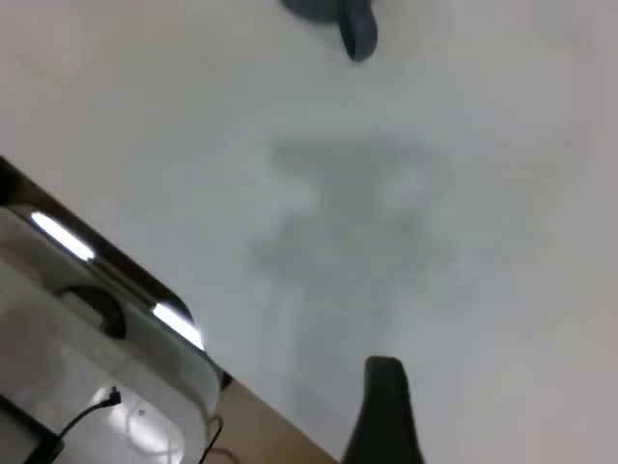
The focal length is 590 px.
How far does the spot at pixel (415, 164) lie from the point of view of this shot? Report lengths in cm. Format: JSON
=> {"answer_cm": 49.3}
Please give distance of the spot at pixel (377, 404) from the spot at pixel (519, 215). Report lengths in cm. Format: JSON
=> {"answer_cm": 44.0}
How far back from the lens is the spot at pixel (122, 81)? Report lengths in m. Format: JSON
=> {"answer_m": 0.476}
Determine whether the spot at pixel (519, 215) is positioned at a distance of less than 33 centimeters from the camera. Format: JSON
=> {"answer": false}
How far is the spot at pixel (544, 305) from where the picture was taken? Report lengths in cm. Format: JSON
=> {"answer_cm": 51.5}
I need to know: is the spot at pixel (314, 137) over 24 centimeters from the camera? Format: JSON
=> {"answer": true}
